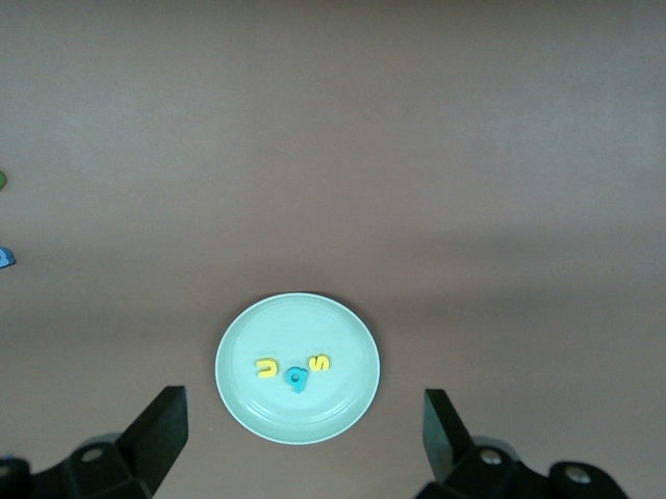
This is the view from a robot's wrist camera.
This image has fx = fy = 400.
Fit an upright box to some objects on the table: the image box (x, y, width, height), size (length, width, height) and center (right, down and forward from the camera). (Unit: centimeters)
turquoise plate: [215, 293, 165, 152], [19.4, 19.0, 2.0], [-4.3, 14.9, 49.9] cm

